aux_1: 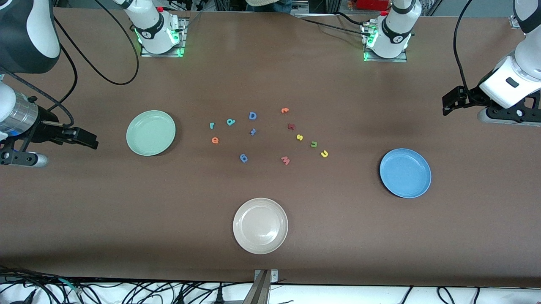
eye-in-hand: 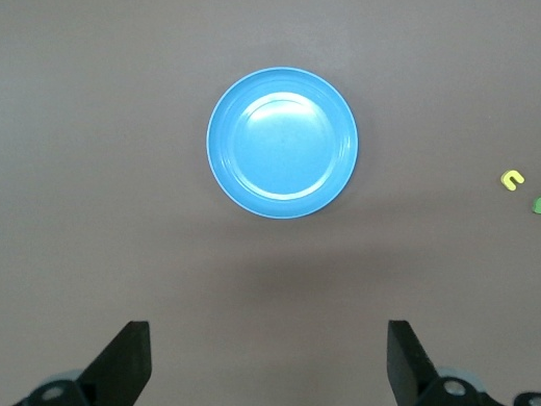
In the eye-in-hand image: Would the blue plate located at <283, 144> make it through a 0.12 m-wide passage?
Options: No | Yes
No

